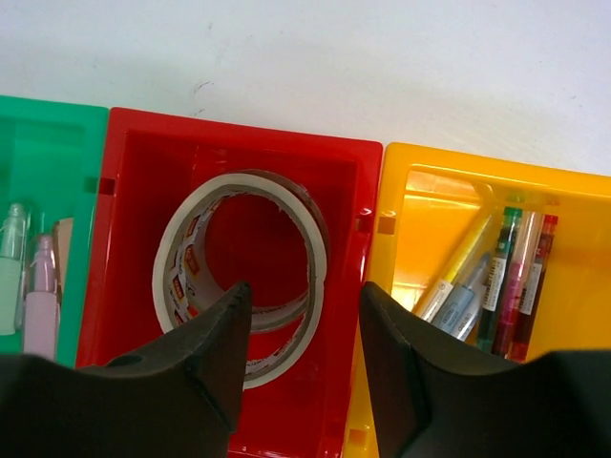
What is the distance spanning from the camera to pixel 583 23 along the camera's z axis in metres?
0.22

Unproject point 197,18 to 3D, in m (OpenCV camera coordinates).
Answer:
(-0.072, -0.135, 0.236)

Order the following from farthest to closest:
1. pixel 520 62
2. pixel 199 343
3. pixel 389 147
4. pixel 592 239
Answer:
pixel 520 62, pixel 592 239, pixel 389 147, pixel 199 343

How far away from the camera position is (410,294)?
22.5 cm

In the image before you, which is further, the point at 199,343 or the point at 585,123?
the point at 585,123

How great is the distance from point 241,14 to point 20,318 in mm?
236

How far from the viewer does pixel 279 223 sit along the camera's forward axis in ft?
0.75

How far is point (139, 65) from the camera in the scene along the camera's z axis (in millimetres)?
239

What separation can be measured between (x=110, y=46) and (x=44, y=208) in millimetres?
113

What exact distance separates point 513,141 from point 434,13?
0.09 metres

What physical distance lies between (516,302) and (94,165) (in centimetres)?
22.5

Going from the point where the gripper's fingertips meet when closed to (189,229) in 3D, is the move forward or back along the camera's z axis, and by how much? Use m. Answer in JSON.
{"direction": "forward", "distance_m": 0.031}

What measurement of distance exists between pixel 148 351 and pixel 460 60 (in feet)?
0.76

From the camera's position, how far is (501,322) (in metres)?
0.21

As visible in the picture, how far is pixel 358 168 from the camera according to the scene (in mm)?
155

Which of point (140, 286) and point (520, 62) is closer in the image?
point (140, 286)

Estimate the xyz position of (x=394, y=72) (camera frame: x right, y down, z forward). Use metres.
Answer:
(0.052, -0.098, 0.228)

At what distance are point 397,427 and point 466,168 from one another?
0.351 feet

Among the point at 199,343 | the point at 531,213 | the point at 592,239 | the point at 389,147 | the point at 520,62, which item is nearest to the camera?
the point at 199,343

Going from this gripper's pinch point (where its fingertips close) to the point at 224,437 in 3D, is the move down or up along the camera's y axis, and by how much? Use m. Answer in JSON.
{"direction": "down", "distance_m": 0.029}

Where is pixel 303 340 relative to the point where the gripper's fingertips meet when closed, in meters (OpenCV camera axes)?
(-0.001, 0.026, 0.022)

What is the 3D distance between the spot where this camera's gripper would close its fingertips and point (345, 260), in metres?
0.02

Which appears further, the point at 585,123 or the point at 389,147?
the point at 585,123

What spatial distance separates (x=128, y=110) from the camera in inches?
6.27

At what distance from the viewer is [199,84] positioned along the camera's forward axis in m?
0.24

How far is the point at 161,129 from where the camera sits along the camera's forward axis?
0.16 metres

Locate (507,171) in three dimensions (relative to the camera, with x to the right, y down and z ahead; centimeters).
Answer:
(8.0, -2.4, 15.1)
